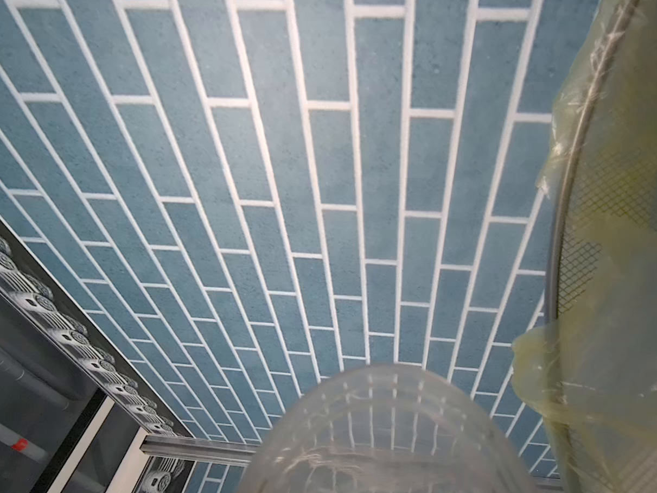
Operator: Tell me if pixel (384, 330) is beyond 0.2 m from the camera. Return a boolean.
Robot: True
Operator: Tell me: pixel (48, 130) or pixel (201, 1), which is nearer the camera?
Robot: Pixel (201, 1)
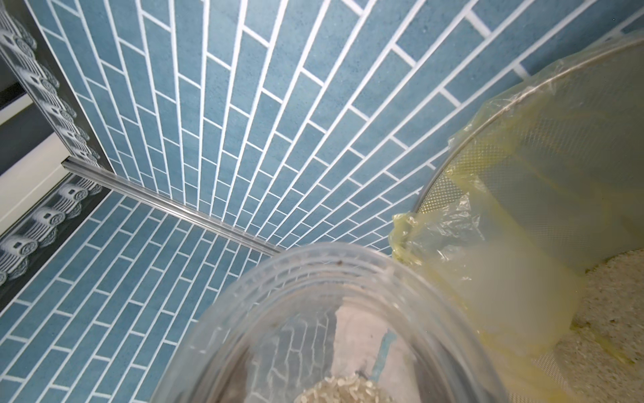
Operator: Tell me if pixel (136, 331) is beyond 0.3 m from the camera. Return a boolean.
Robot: True
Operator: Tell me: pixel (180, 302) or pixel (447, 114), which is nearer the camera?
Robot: Pixel (447, 114)
